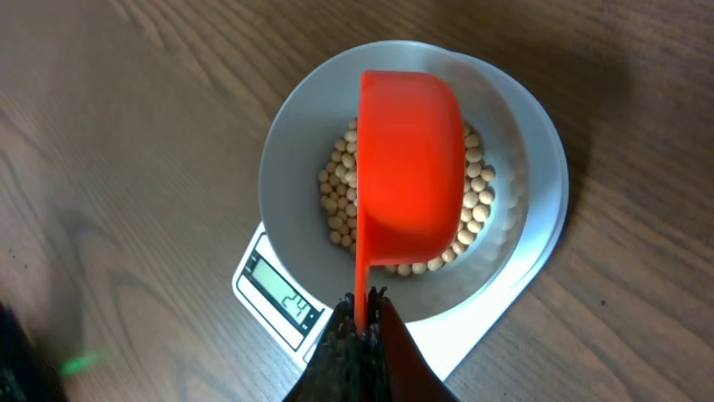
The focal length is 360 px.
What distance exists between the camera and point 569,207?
0.20 meters

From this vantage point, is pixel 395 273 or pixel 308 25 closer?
pixel 395 273

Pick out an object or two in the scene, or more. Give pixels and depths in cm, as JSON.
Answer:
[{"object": "bowl", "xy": [297, 145], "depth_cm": 18.7}, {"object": "orange scoop", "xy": [407, 167], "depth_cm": 9.0}]

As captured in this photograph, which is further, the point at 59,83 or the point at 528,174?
the point at 59,83

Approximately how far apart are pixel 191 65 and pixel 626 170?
1.066ft

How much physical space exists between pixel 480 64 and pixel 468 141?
42 millimetres

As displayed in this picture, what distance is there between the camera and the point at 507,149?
5.65 inches

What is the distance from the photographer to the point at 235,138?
11.44 inches

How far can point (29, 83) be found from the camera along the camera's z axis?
41.5 centimetres

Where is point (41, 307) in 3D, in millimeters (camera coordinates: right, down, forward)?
(-354, 119, 402)

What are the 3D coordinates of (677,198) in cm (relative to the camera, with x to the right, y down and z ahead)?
(15.8, -0.1, 17.9)

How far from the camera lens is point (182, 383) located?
0.31 m

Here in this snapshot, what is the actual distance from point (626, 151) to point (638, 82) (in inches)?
1.41

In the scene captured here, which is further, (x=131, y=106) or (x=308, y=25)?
(x=131, y=106)

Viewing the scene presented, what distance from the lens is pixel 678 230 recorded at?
179 mm

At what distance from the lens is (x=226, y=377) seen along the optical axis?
0.961ft

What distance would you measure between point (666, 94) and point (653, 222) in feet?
0.21

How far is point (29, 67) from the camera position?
416 mm
